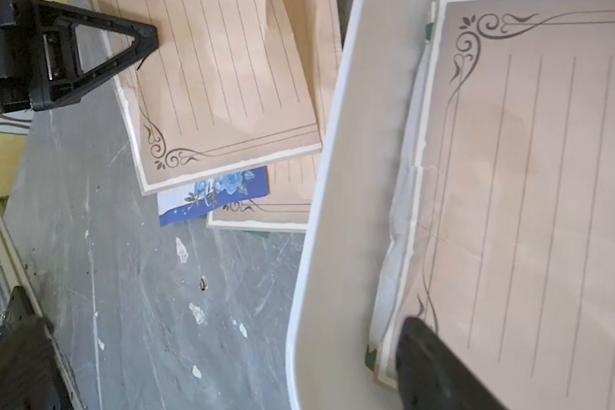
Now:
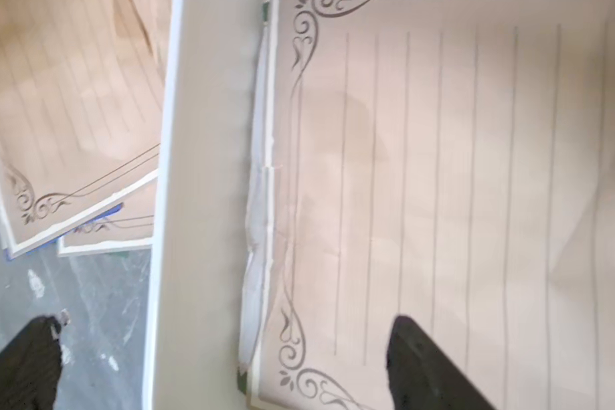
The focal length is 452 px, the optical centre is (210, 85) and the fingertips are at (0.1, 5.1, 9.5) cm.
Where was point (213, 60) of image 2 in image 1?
[376, 69]
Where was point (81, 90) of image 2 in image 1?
[220, 64]
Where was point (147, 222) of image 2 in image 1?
[291, 209]
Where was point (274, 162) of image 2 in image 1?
[423, 163]
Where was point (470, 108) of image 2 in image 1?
out of view
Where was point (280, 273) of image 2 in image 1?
[420, 264]
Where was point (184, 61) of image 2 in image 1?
[353, 69]
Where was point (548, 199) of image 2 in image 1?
out of view
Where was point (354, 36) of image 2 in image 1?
[517, 57]
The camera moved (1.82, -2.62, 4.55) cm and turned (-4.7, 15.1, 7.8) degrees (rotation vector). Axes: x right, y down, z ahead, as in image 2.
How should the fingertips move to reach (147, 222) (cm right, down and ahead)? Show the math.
Same point in image 1: (291, 209)
Lens distortion: small
Without the rotation = (291, 209) rotated by (4.7, -15.1, -7.8) degrees = (184, 165)
Disparity in y = 165 − 222 = -57 px
Pixels from centre = 165 − 85 = 80 px
Depth = (focal length × move down − pixels from centre × move ahead) ÷ disparity = (452 × (-2.62) − 80 × 4.55) ÷ (-57) = (-1184.24 − 364) ÷ (-57) = -1548.24 ÷ (-57) = 27.2 cm
Right of the camera ≈ -3.8 cm
Down from the camera ≈ 7.8 cm
Offset = (right, down, depth) − fingertips = (-3.8, 7.8, 27.2) − (0.1, 5.1, 9.5) = (-3.9, 2.7, 17.7) cm
If I closed now, would that point be between the fingertips? no
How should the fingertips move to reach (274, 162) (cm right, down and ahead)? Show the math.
Same point in image 1: (423, 163)
Lens distortion: small
Without the rotation = (423, 163) rotated by (4.7, -15.1, -7.8) degrees = (295, 101)
Disparity in y = 101 − 162 = -61 px
Pixels from centre = 101 − 85 = 16 px
Depth = (focal length × move down − pixels from centre × move ahead) ÷ disparity = (452 × (-2.62) − 16 × 4.55) ÷ (-61) = (-1184.24 − 72.8) ÷ (-61) = -1257.04 ÷ (-61) = 20.6 cm
Right of the camera ≈ 2.9 cm
Down from the camera ≈ 3.3 cm
Offset = (right, down, depth) − fingertips = (2.9, 3.3, 20.6) − (0.1, 5.1, 9.5) = (2.8, -1.8, 11.1) cm
If I closed now, would that point be between the fingertips? no
